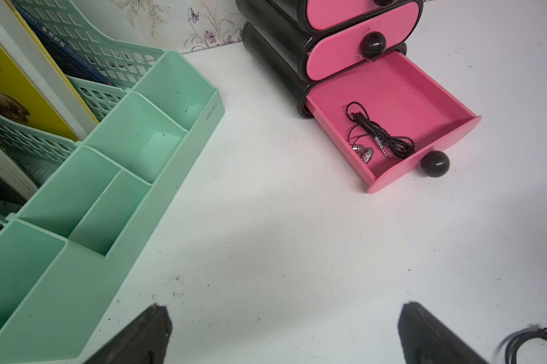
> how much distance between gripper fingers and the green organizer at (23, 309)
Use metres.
0.205
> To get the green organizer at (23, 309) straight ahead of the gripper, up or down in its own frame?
down
